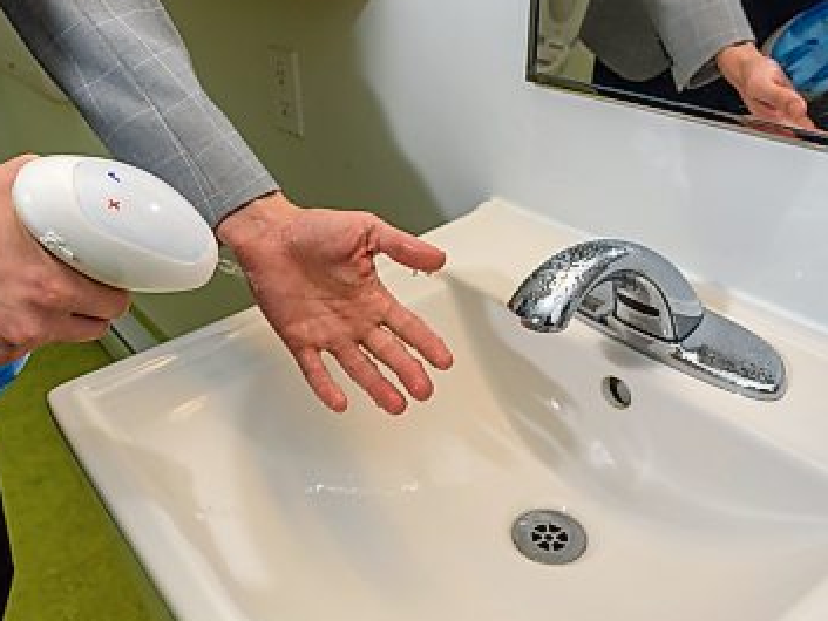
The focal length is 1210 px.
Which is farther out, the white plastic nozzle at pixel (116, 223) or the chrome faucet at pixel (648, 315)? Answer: Probably the chrome faucet.
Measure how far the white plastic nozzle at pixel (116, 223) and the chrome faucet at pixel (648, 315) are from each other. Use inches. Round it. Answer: Estimated: 14 in.
